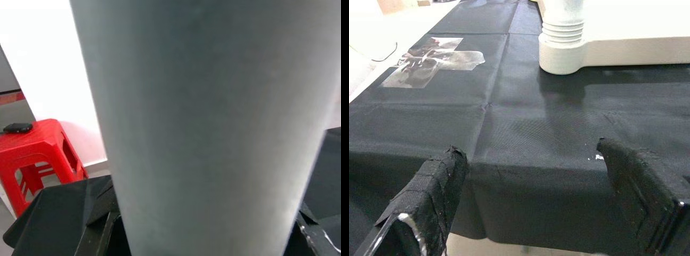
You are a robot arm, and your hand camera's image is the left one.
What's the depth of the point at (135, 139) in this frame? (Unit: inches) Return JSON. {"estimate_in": 1.9}
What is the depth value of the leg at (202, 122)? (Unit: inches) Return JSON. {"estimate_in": 1.7}
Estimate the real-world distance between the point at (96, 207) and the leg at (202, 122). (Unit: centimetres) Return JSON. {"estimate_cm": 4.9}
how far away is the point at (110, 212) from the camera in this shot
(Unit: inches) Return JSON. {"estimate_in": 2.6}
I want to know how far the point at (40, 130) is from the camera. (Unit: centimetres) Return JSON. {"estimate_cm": 100.3}
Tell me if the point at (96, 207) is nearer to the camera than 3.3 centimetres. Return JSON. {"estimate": false}
